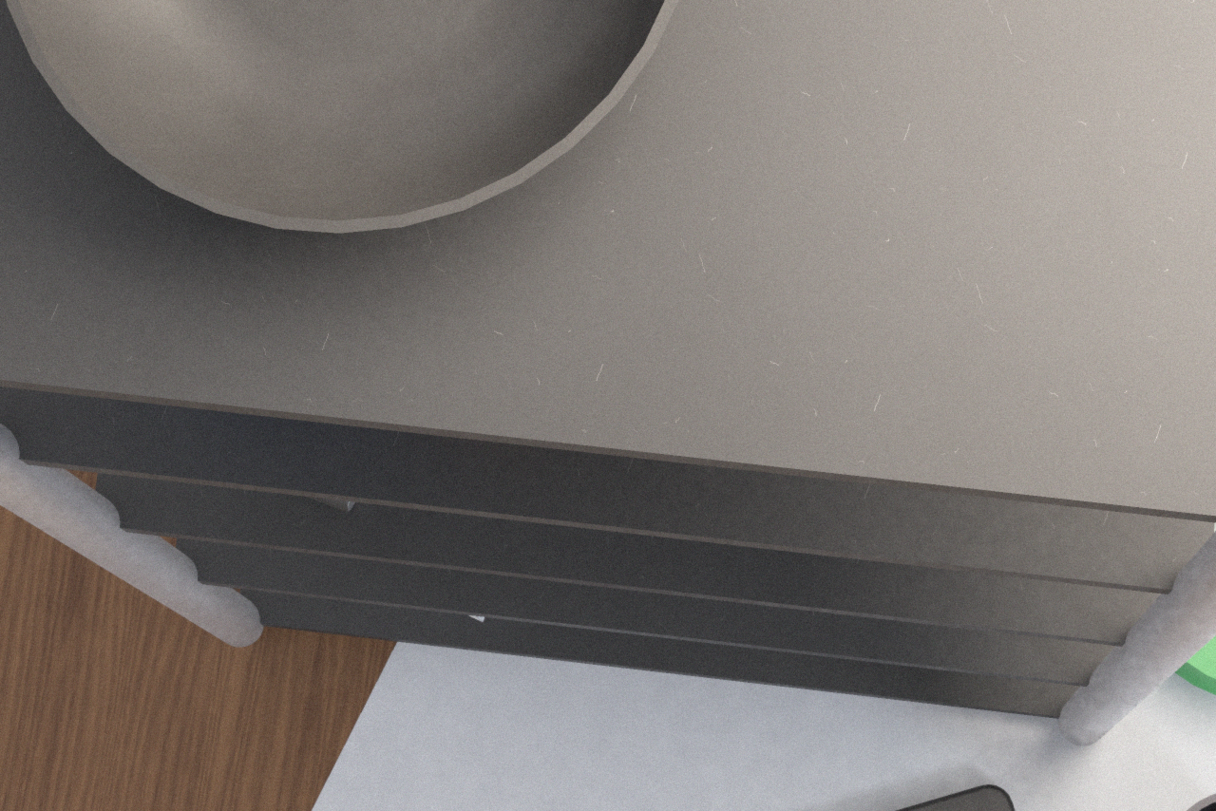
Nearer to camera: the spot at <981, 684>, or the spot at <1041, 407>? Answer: spot at <1041, 407>
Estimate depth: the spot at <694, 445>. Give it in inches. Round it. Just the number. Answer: 34
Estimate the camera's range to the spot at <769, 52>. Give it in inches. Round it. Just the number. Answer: 35
